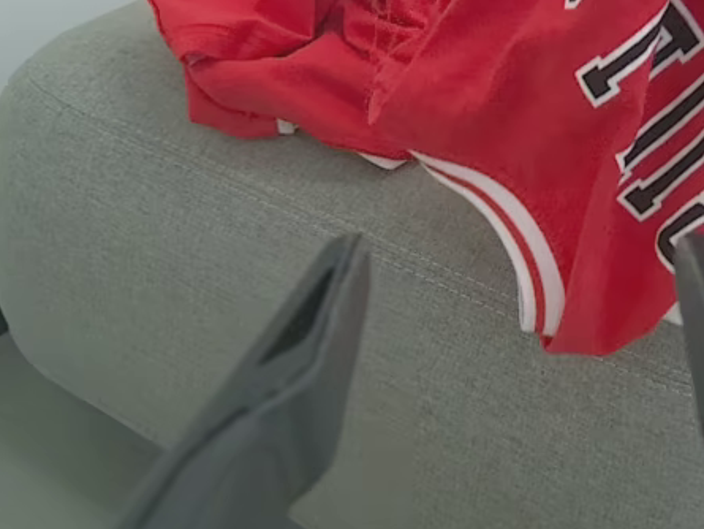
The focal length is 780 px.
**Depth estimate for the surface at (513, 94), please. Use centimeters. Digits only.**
24.9

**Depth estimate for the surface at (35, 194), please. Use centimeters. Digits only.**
49.1

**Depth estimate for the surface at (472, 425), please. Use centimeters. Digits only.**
38.7

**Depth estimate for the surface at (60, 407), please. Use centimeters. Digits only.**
69.2

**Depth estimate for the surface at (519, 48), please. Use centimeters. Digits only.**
24.0

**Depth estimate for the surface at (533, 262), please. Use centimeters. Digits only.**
27.7

